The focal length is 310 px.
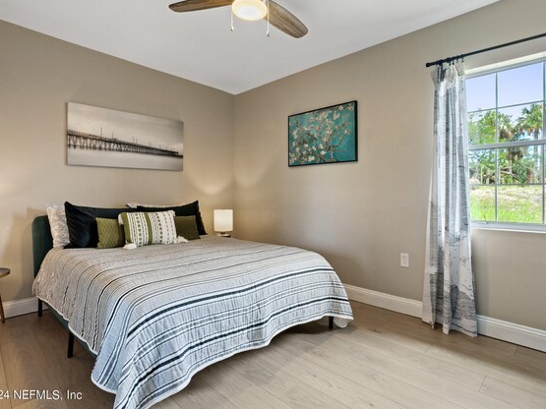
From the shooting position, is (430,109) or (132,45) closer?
(430,109)

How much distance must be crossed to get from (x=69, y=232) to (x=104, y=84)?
5.21ft

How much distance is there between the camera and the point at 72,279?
2.11 meters

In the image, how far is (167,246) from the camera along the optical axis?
2.80 meters

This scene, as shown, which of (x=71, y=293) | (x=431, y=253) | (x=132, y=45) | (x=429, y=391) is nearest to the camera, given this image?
(x=429, y=391)

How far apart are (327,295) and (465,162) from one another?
1490 millimetres

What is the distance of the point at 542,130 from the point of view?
212 centimetres

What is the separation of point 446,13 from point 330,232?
7.22 feet

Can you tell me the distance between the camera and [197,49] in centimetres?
314

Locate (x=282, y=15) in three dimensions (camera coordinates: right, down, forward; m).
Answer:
(0.07, -1.26, 2.04)

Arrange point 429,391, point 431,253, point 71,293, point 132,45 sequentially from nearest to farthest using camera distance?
point 429,391 → point 71,293 → point 431,253 → point 132,45

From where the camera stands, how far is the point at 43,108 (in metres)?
2.96

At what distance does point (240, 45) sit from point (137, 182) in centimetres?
186

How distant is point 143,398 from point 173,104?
3.23 metres

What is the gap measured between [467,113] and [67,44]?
12.1 feet

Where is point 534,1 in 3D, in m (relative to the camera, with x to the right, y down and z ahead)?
(1.82, -1.41, 2.04)

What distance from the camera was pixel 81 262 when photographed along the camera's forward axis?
2197 mm

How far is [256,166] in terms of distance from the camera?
415 centimetres

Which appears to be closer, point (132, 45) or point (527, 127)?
point (527, 127)

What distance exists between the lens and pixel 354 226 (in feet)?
10.2

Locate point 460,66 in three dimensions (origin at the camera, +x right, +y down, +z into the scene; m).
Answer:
(1.47, -1.08, 2.32)

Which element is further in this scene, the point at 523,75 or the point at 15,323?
the point at 15,323

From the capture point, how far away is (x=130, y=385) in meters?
1.40
